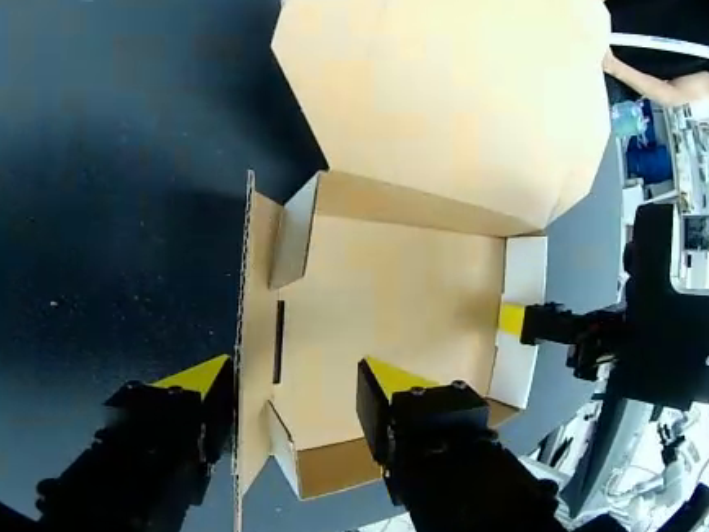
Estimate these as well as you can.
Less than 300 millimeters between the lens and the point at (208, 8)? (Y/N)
Y

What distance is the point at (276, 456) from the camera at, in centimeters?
Approximately 16.3 centimeters.

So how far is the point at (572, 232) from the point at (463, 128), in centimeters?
Best guess: 29.4 centimeters.

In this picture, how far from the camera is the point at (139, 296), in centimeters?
13.2 centimeters from the camera.

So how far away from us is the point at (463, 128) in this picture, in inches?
5.5 inches or so.

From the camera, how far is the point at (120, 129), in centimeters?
It's about 12.0 centimeters away.

